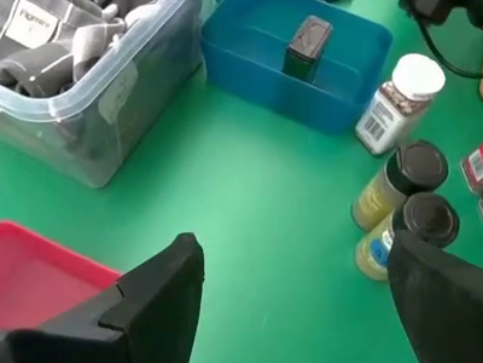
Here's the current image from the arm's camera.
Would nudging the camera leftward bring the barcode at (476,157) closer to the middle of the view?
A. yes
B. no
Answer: B
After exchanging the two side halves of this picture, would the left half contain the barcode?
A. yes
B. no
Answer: A
